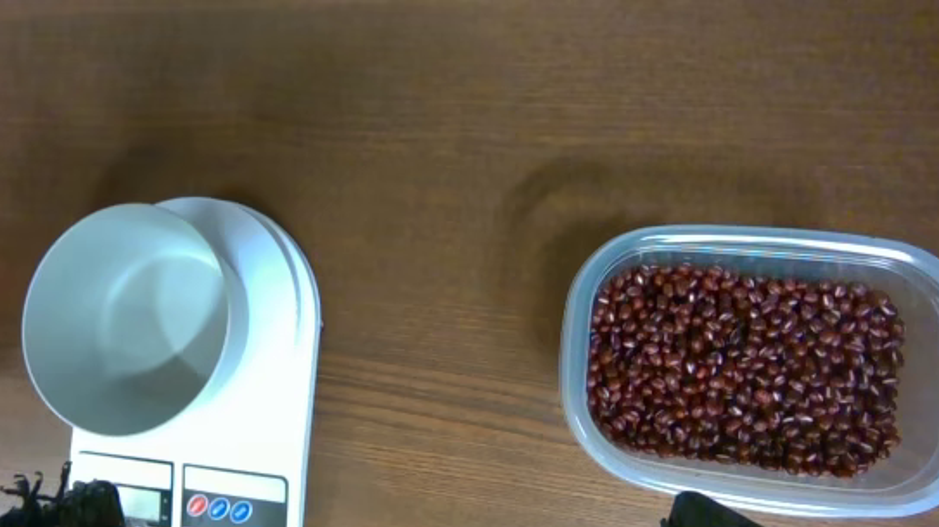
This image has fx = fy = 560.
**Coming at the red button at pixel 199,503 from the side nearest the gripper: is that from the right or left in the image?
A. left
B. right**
B

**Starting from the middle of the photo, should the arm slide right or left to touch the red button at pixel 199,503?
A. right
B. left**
B

